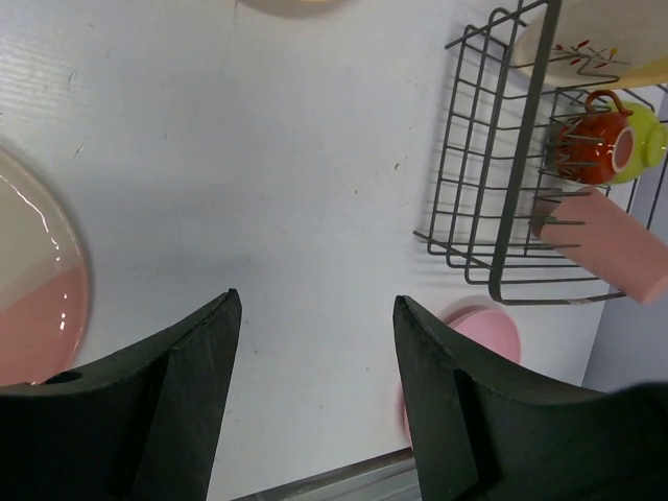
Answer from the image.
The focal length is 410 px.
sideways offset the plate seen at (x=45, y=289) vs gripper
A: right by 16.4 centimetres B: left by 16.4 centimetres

B

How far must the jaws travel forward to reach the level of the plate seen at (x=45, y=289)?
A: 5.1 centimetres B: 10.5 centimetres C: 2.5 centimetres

A

